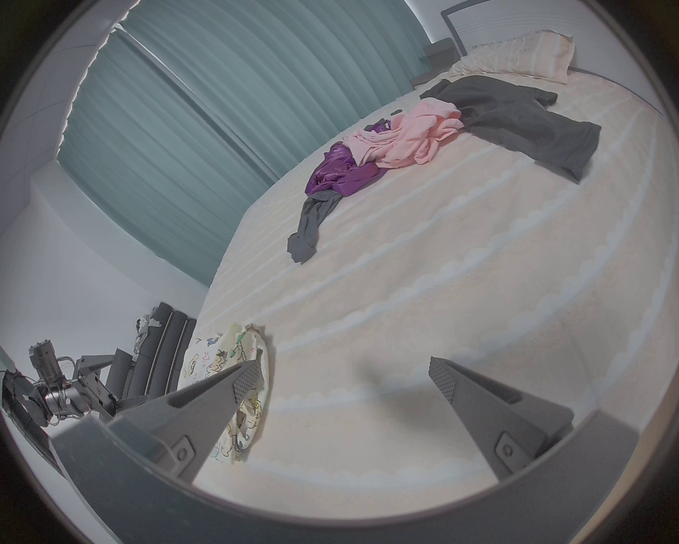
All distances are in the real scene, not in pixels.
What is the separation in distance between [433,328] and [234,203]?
1.810 meters

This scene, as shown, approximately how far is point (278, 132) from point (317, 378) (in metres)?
1.563

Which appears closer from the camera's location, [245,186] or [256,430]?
[256,430]

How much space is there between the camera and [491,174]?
18.6 cm

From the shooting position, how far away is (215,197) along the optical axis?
1.382 metres

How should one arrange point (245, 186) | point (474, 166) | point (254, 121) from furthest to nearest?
point (245, 186) → point (254, 121) → point (474, 166)

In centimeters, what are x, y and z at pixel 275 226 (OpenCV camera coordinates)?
(-20.2, -14.6, 55.6)

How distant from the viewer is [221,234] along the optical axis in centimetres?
164.8

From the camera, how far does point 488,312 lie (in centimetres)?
12.2

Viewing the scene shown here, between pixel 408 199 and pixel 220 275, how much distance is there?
76.5cm

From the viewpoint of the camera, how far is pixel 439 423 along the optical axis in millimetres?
100

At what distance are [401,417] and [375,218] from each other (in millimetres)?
256

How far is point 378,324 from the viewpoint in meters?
0.180

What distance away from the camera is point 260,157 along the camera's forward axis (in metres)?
1.220

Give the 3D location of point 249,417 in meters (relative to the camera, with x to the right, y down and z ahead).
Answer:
(-0.117, 0.188, 0.185)

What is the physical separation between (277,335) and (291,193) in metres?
0.603

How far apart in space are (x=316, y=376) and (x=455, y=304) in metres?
0.159

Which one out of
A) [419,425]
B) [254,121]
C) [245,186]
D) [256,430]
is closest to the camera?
[419,425]

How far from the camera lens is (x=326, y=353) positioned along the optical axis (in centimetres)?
19.5

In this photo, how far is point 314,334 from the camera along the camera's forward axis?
0.220 meters

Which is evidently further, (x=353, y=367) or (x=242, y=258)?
(x=242, y=258)

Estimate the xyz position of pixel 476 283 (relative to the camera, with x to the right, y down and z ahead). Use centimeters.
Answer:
(12.3, 1.0, 14.1)

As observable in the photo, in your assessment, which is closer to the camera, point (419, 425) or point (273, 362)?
point (419, 425)
